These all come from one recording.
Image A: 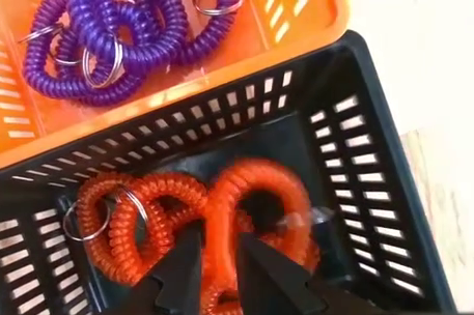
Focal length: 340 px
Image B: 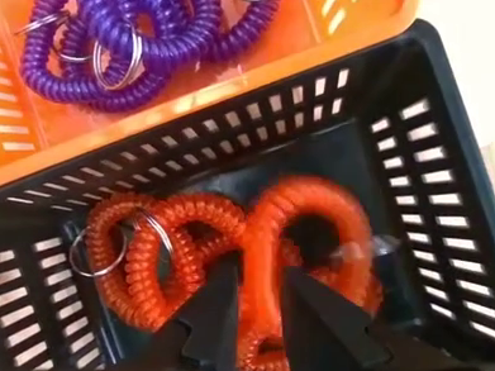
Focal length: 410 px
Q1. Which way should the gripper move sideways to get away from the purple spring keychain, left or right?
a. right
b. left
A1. a.

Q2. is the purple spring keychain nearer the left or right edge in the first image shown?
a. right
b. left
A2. b.

